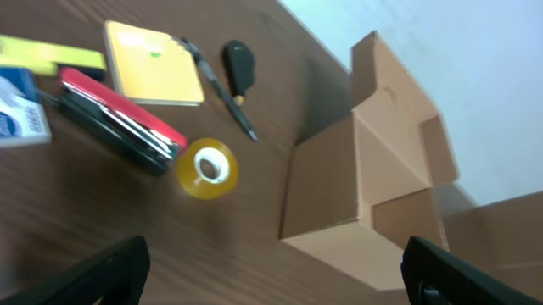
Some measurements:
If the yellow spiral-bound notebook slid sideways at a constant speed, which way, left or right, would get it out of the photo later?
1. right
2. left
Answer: 1. right
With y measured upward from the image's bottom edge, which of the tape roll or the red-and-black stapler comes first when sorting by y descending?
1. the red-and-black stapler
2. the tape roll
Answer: 1. the red-and-black stapler
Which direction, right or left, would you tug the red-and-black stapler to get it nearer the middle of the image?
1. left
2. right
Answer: 2. right
